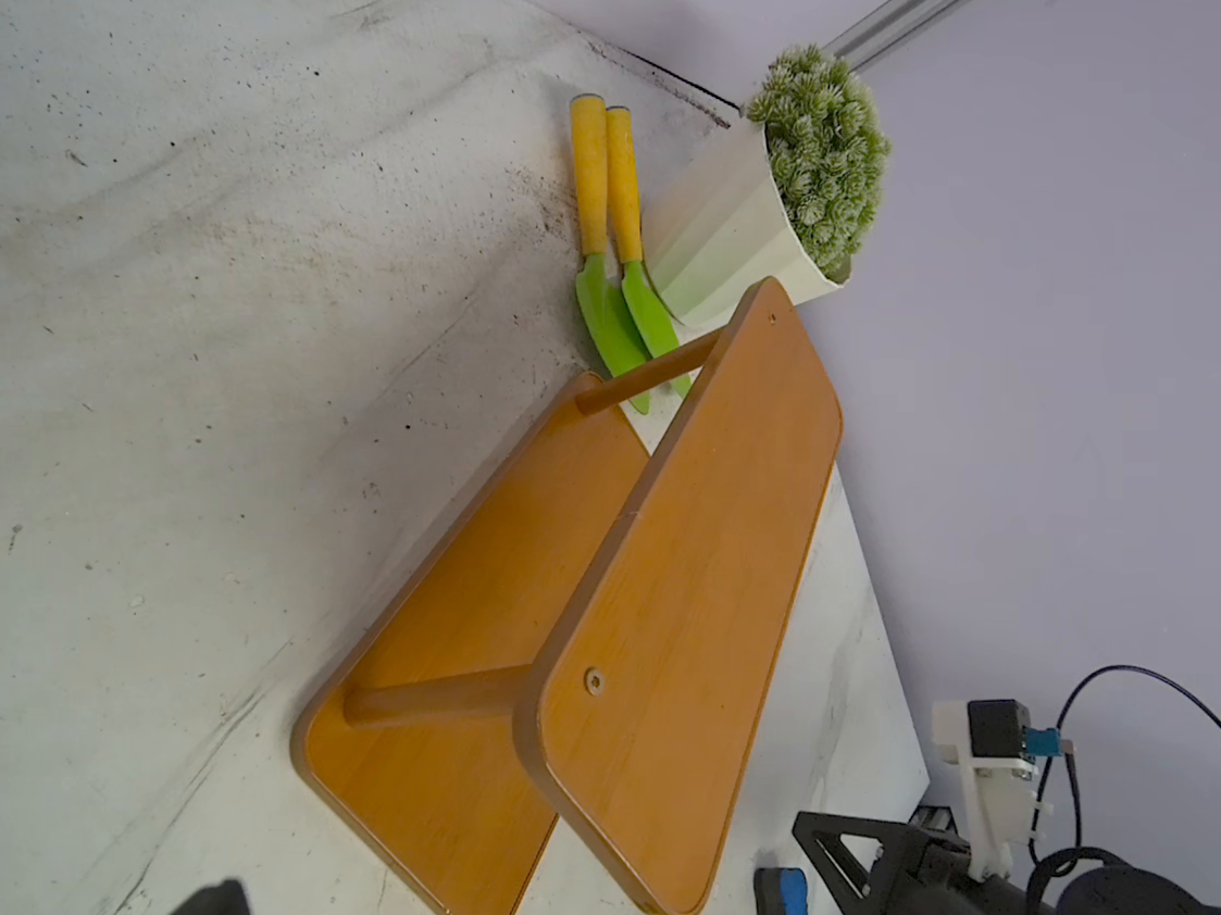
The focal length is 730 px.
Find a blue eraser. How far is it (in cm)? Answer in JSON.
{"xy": [779, 885], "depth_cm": 50.2}
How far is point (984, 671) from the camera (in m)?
0.737
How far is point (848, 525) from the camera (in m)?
0.774
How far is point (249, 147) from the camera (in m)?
0.343
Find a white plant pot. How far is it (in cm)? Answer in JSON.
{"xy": [721, 241], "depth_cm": 52.5}
